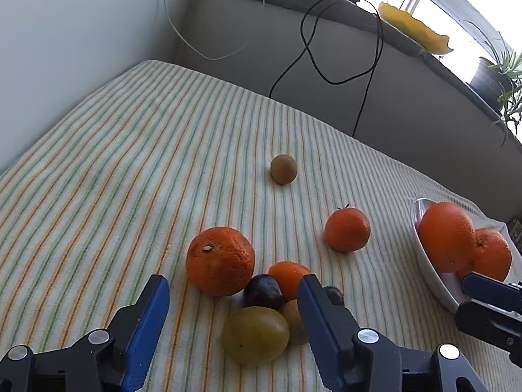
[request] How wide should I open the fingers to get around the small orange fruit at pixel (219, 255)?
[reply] 0.036 meters
